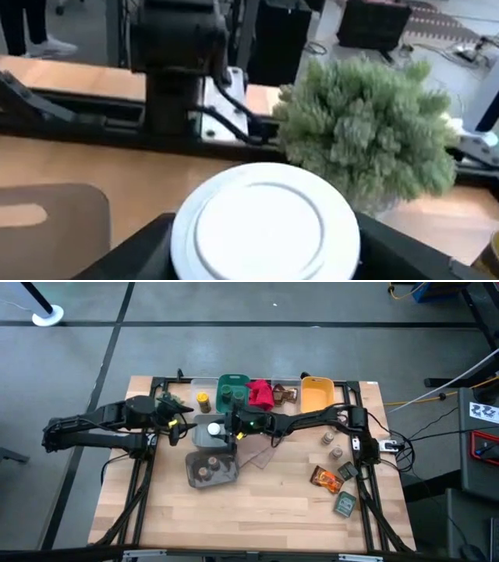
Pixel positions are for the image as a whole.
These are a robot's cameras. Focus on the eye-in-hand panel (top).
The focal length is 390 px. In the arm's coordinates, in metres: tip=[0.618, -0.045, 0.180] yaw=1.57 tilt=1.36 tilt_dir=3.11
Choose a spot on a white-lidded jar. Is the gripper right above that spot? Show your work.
White-lidded jar: at (266, 235)
Where the gripper would land: (258, 231)
Offset right in the image: about -0.002 m
Offset up in the image: about -0.016 m
Image right, in the arm's axes = (cos(yaw), sin(yaw)) = (cos(1.57), sin(1.57)) = (0.001, 1.000)
Image up, in the arm's axes = (-sin(yaw), cos(yaw)) = (-1.000, 0.001)
Move = offset right * image right + offset up * image up = -0.002 * (0.001, 1.000) + (-0.016) * (-1.000, 0.001) = (0.016, -0.002) m
Target = tip + move = (0.618, -0.045) + (0.016, -0.002) = (0.634, -0.047) m
Distance to move = sqrt(0.016^2 + (-0.002)^2) = 0.016 m
Lined up (within 0.02 m)? 0.016 < 0.02, so yes
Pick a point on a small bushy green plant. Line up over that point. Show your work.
Small bushy green plant: at (364, 130)
Where the gripper would land: (258, 231)
Offset right in the image: about 0.114 m
Offset up in the image: about 0.196 m
Image right, in the arm's axes = (cos(yaw), sin(yaw)) = (cos(1.57), sin(1.57)) = (0.001, 1.000)
Image up, in the arm's axes = (-sin(yaw), cos(yaw)) = (-1.000, 0.001)
Move = offset right * image right + offset up * image up = 0.114 * (0.001, 1.000) + 0.196 * (-1.000, 0.001) = (-0.196, 0.114) m
Target = tip + move = (0.618, -0.045) + (-0.196, 0.114) = (0.422, 0.069) m
Distance to move = sqrt((-0.196)^2 + 0.114^2) = 0.227 m
Lined up already (within 0.02 m)? 0.227 >= 0.02, so no
